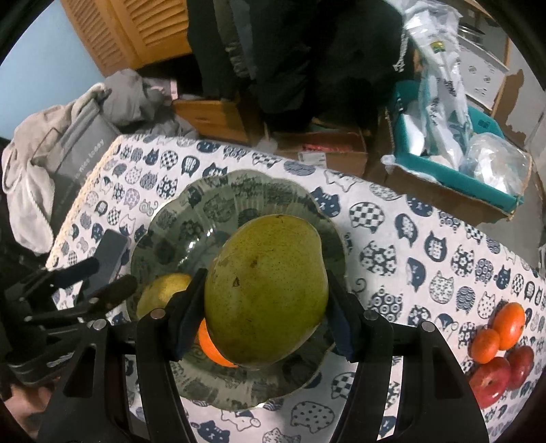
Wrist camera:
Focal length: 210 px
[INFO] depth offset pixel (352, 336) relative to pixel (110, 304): -49 mm.
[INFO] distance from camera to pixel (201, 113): 706 mm.
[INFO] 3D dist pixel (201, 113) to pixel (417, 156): 724 mm.
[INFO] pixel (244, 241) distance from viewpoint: 95 mm.
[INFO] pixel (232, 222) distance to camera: 263 mm.
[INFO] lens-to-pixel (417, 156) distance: 262 mm.
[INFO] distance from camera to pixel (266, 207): 252 mm.
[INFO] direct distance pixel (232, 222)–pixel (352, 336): 216 mm.
